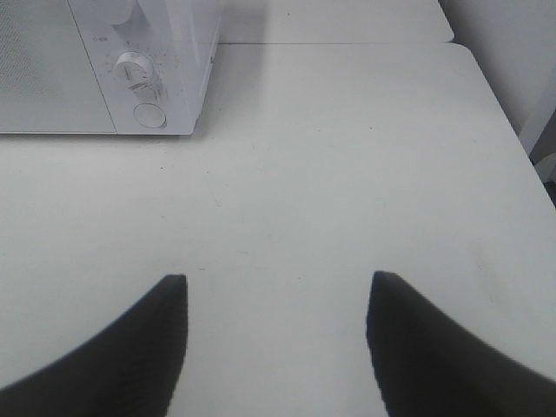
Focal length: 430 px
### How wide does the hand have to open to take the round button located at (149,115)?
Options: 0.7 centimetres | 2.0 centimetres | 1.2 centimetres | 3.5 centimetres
3.5 centimetres

